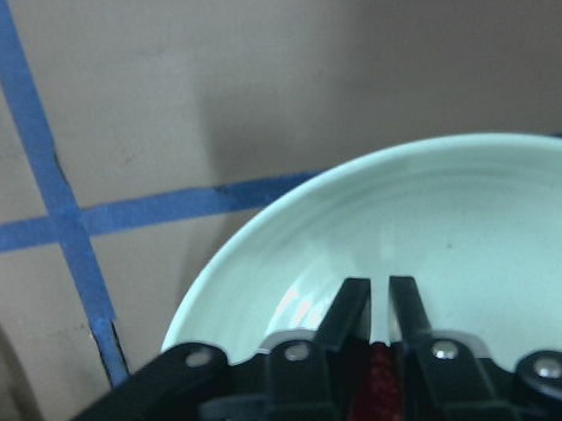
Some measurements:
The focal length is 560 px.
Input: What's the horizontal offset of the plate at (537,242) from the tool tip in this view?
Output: Right: 5.3 cm.
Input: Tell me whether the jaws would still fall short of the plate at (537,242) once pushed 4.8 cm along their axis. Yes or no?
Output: No.
